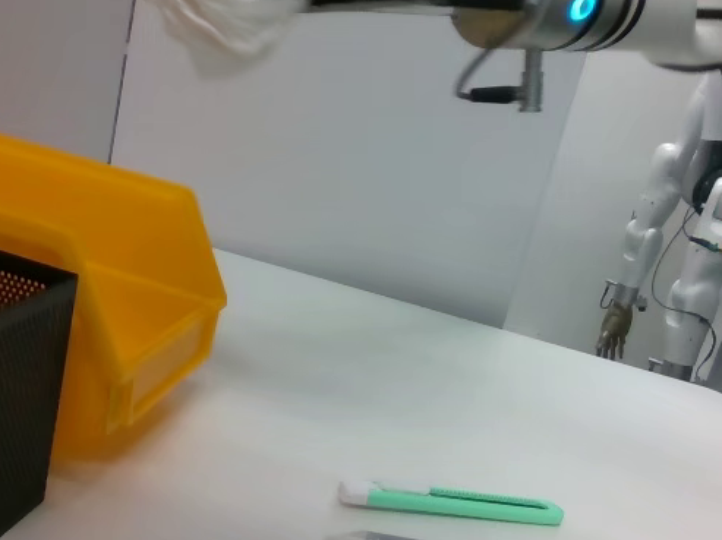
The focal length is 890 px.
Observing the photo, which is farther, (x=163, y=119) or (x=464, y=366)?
(x=163, y=119)

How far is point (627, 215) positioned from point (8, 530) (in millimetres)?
2430

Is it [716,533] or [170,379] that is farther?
[716,533]

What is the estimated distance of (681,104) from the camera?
2532mm

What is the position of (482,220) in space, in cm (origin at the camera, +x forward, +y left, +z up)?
(82.6, -11.1, 4.6)

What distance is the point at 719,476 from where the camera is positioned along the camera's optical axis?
61.9 cm

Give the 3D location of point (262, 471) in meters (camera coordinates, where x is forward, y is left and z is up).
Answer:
(0.471, 0.052, -0.108)

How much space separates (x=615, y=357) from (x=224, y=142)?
6.142 feet

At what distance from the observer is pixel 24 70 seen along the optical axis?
0.66 m

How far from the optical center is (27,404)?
0.35 metres

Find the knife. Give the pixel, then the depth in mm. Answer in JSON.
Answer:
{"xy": [450, 504], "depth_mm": 472}

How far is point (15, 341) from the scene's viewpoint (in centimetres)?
33.1

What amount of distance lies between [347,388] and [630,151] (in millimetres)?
2159

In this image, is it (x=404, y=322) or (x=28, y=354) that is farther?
(x=404, y=322)

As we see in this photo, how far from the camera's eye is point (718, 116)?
2.07 meters

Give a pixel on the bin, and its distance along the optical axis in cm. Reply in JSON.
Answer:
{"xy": [44, 286], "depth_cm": 37.0}

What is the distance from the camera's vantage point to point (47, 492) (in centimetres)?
40.7

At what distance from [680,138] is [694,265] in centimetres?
58.5

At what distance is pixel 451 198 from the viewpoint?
82.3 cm
